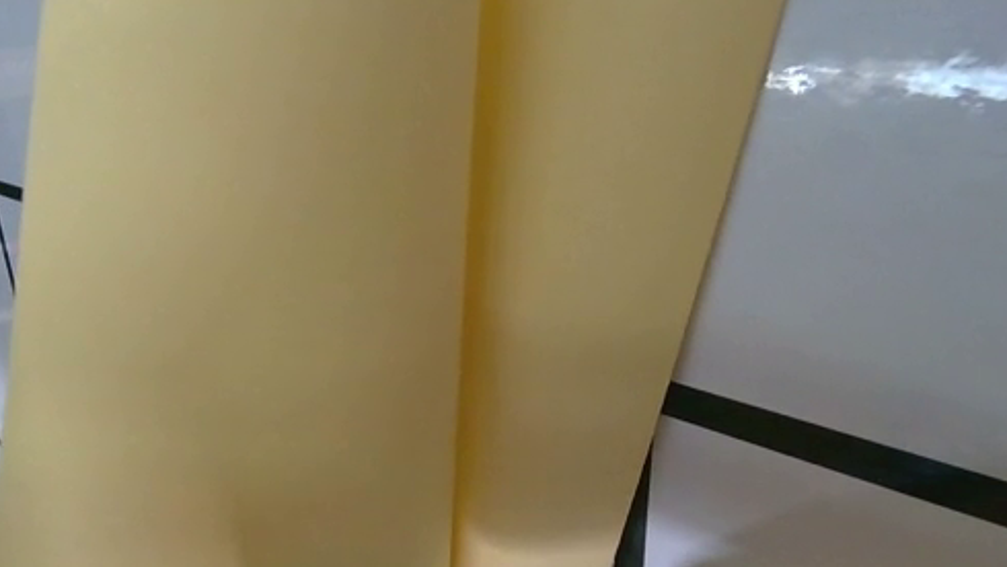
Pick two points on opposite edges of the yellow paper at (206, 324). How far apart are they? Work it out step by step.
Actual size: about 5.3 cm
Edge pixels: (17, 315), (458, 338)
Size in pixels = sqrt((458 - 17)^2 + (338 - 315)^2) = 442 px
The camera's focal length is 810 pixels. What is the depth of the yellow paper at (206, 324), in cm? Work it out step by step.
Depth = focal length * actual size / size in pixels = 810 * 5.3 / 442 = 9.7 cm
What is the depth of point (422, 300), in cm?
8.9
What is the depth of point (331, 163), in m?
0.081
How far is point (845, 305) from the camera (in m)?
0.069
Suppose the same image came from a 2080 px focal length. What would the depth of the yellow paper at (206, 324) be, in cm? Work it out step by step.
Depth = focal length * actual size / size in pixels = 2080 * 5.3 / 442 = 24.9 cm
